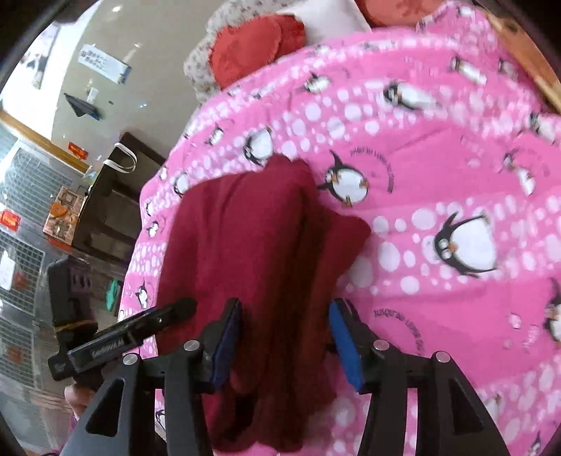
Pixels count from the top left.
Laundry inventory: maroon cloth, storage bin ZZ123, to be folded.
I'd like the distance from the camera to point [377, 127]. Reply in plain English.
Maybe 15.6 cm.
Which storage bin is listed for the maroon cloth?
Bin ZZ123
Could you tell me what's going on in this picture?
A black gripper reaches toward a bunched-up piece of dark red fabric on a pink patterned sheet, with cushions at the far end and a cluttered area of the room off to the left.
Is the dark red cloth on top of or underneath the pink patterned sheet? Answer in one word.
On
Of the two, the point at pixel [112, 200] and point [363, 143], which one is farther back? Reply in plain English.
Farther: the point at pixel [112, 200]
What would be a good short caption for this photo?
A gripper at a crumpled maroon cloth on pink patterned bedding.
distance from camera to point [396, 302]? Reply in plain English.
Depth: 13.3 cm.
